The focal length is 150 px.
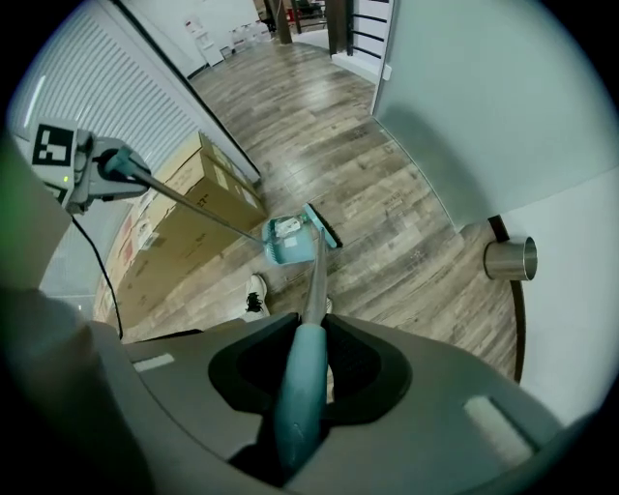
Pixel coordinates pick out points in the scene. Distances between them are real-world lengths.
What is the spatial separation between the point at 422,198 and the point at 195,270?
1.430m

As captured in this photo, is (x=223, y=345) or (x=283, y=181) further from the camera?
(x=283, y=181)

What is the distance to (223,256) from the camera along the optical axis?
0.782 metres

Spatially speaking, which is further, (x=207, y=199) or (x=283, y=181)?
(x=283, y=181)

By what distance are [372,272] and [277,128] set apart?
1105 mm

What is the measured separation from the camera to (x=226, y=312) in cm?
74.4

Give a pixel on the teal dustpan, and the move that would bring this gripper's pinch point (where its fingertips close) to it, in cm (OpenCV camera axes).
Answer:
(291, 248), offset (-9.7, -2.5, 62.1)

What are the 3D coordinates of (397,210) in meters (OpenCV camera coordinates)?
(0.445, -0.174, 0.691)

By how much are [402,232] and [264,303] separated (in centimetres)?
79.4

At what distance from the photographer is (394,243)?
676 mm

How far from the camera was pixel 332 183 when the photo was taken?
2.459 ft

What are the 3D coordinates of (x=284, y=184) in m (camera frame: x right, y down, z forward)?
(-0.155, -0.337, 0.783)

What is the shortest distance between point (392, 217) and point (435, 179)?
34.8 cm

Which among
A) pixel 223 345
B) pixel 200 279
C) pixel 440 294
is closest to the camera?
pixel 223 345

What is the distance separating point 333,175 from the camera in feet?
2.473

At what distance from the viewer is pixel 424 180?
2.259 ft

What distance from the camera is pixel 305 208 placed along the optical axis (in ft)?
2.371

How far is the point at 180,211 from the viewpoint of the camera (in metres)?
0.365

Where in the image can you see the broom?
(316, 274)
